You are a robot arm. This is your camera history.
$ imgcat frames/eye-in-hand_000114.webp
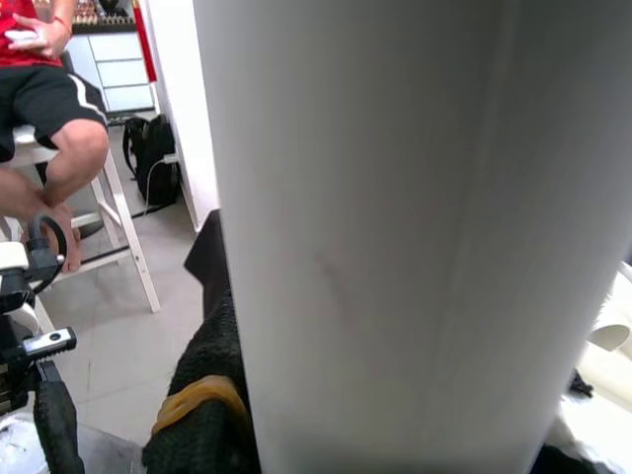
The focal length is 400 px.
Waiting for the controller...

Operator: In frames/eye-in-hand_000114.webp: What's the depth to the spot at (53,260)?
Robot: 9.0 in.
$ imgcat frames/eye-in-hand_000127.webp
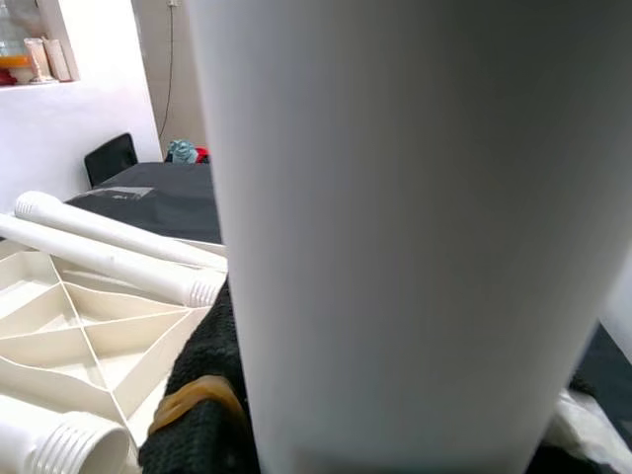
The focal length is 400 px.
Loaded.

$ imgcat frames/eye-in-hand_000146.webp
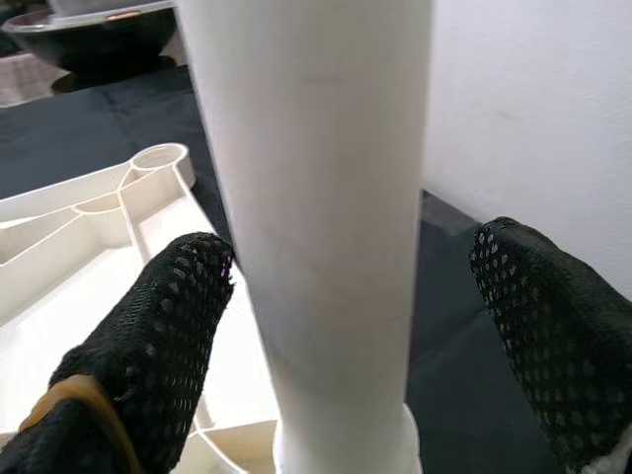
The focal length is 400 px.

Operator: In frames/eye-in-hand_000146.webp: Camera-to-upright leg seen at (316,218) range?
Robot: 2.5 in.
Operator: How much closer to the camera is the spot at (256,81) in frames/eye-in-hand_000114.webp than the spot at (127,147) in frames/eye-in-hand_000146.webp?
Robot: 17.8 in.
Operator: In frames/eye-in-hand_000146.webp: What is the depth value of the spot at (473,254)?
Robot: 3.9 in.
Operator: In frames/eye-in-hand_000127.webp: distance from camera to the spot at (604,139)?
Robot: 1.6 in.
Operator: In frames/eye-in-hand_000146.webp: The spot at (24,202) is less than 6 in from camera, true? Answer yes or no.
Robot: No.
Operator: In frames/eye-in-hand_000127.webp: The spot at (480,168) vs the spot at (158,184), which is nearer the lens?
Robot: The spot at (480,168).
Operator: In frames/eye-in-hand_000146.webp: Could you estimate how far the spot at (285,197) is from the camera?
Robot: 2.5 in.
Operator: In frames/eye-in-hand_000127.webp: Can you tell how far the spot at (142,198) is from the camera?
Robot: 28.9 in.
